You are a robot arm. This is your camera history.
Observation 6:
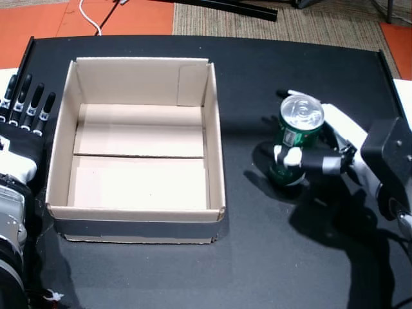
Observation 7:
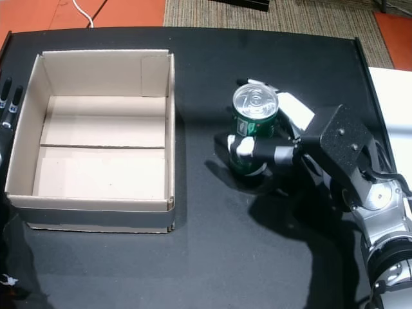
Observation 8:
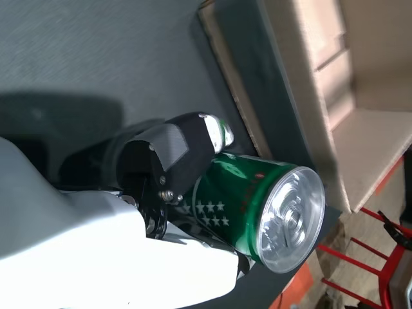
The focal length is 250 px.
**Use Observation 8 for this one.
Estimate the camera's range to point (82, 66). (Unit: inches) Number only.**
6.8

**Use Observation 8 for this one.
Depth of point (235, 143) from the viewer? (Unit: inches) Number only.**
10.4

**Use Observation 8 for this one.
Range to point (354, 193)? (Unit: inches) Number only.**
9.3

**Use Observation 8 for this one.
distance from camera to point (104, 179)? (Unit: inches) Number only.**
7.6

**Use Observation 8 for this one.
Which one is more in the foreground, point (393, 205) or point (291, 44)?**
point (291, 44)

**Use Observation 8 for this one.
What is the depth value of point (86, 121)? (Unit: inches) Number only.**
7.1

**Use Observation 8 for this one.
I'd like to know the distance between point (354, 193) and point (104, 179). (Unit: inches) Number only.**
8.7

